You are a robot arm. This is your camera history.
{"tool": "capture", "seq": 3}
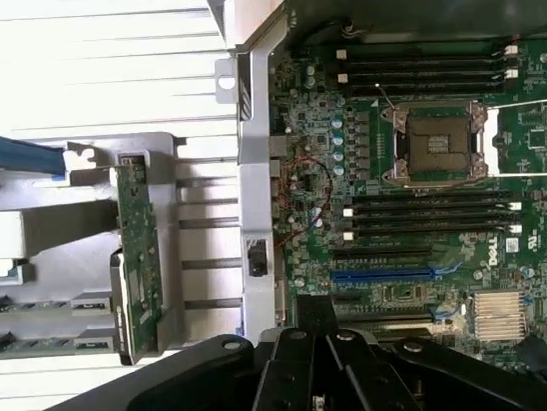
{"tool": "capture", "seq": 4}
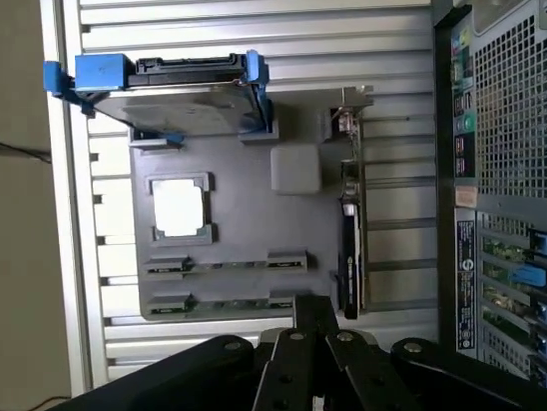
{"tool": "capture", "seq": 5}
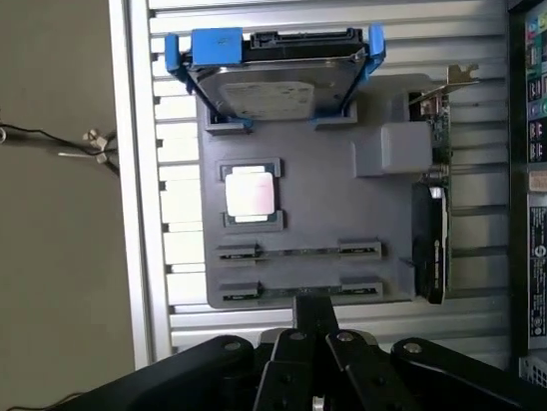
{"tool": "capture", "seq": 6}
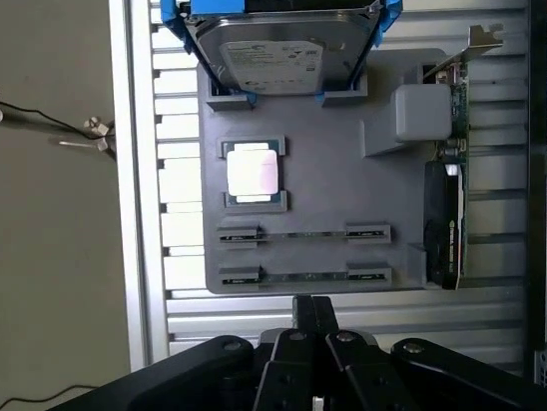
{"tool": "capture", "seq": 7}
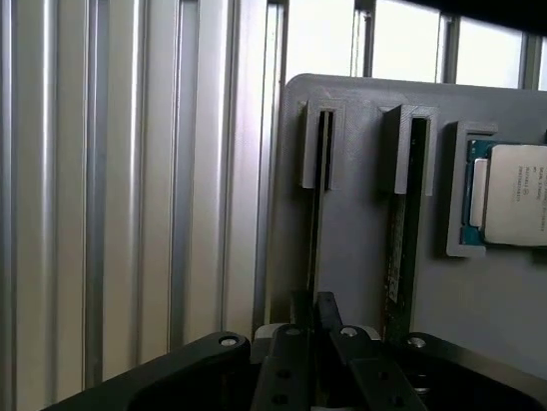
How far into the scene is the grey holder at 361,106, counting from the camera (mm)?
171
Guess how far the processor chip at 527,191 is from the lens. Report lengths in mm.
159
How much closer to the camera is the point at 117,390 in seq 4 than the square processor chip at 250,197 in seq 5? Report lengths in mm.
265
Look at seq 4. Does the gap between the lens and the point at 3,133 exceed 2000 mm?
nope
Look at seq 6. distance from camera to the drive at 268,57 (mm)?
243
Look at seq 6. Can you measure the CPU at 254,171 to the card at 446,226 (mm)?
156
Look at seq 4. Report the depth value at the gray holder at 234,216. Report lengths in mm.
368
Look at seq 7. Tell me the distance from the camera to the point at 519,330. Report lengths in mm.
179
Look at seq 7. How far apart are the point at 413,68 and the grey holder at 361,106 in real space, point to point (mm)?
33
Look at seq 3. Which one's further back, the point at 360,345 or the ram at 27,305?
ram at 27,305
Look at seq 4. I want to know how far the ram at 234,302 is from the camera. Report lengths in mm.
366
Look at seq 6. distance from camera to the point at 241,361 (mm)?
100
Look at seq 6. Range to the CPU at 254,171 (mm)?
330
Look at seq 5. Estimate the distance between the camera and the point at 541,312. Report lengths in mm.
351
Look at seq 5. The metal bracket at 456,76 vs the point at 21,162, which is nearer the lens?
metal bracket at 456,76
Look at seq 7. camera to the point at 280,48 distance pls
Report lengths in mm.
181
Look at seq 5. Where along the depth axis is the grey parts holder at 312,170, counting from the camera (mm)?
362
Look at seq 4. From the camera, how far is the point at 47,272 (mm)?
1305
